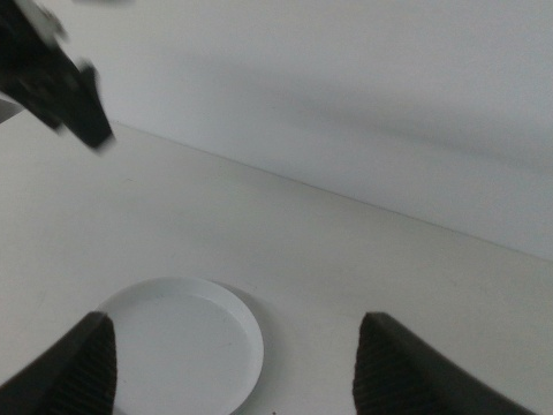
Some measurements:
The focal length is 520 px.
- Along the approach direction, how far is the bowl at 181,344 past the fingertips, in inches?
- around 13.9 in
- The gripper must shift which way to line up with the bowl at 181,344, left or right?
- left
